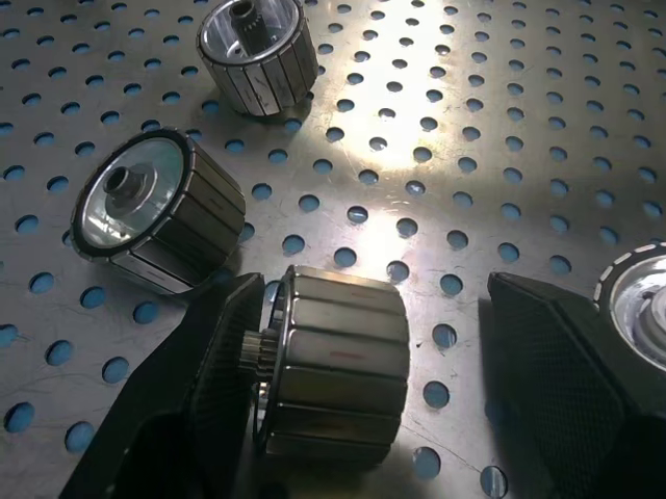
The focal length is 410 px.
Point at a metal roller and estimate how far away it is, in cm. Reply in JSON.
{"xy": [158, 213], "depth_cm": 9.0}
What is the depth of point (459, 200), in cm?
12.6
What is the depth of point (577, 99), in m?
0.15
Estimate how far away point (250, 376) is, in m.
0.09
